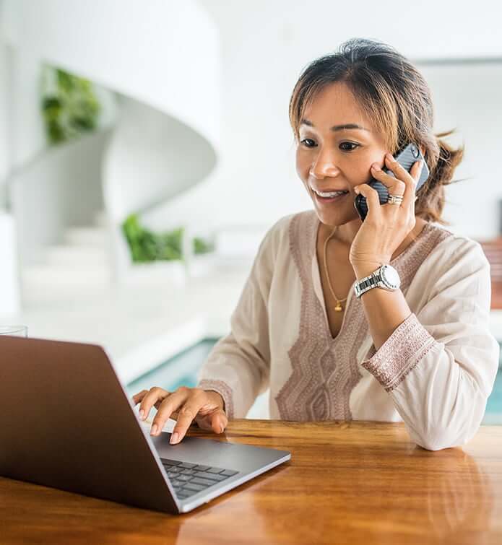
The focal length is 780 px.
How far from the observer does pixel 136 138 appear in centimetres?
1023

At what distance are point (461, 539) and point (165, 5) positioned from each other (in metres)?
7.67

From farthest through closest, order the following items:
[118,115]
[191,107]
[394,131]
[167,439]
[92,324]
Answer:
1. [118,115]
2. [191,107]
3. [92,324]
4. [394,131]
5. [167,439]

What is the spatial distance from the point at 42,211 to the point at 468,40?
19.9ft

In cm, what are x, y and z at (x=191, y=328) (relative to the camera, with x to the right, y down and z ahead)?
(-47, 45, 618)

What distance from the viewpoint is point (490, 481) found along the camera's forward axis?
102 cm

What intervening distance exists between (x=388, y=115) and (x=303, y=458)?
27.7 inches

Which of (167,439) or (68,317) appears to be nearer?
(167,439)

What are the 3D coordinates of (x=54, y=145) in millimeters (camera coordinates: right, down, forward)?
(-2655, -1718, 10508)

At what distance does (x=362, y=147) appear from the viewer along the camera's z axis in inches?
58.1

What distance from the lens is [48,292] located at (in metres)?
8.13

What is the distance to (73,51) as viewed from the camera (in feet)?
22.7

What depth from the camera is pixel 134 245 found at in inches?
400

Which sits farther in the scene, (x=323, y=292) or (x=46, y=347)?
(x=323, y=292)

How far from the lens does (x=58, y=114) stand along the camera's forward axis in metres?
10.5

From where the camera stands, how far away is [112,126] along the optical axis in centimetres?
1131

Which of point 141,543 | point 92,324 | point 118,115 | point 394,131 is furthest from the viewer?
point 118,115

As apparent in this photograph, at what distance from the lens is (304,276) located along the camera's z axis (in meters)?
1.72

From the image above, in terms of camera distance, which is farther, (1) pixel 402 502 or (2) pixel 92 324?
(2) pixel 92 324

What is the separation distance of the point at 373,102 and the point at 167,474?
2.72 ft

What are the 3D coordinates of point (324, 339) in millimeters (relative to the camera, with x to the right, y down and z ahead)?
(157, 143, 1652)

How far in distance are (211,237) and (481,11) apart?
478 cm

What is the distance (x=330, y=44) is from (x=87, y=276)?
4.60 metres
